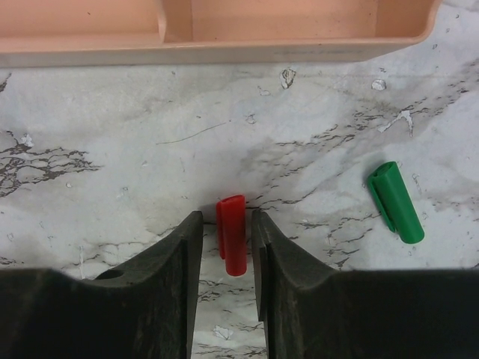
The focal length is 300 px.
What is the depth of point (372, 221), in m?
0.150
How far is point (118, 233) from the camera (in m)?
0.157
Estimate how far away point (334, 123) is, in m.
0.138
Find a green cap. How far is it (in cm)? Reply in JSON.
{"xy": [386, 185], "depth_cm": 13.5}
